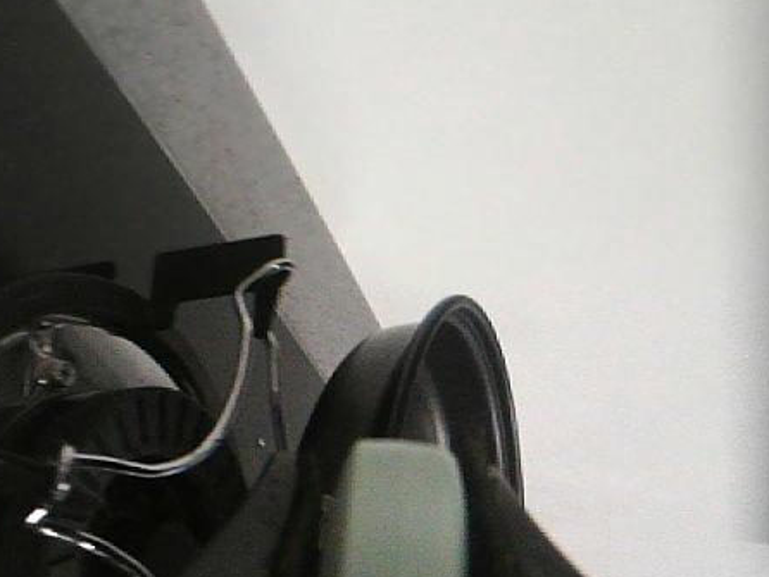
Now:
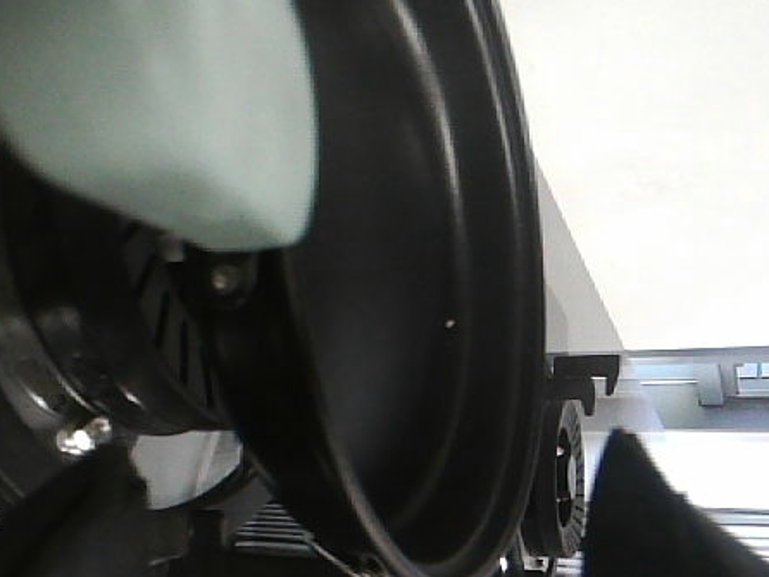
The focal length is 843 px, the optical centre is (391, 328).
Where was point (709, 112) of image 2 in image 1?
[614, 446]
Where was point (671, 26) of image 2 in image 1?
[573, 375]
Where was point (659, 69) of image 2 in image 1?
[566, 408]
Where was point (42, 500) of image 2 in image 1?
on the gripper
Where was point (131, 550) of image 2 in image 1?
on the gripper
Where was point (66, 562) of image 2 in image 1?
on the gripper
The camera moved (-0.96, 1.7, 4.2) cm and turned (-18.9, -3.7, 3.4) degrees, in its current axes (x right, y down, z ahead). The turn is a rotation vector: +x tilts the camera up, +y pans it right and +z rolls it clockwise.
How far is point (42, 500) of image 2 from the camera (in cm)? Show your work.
In image 1: it moves with the camera, so can't triangulate
Depth ≈ 8.9 cm
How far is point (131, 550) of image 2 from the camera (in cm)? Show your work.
In image 1: it moves with the camera, so can't triangulate
Depth ≈ 10.1 cm
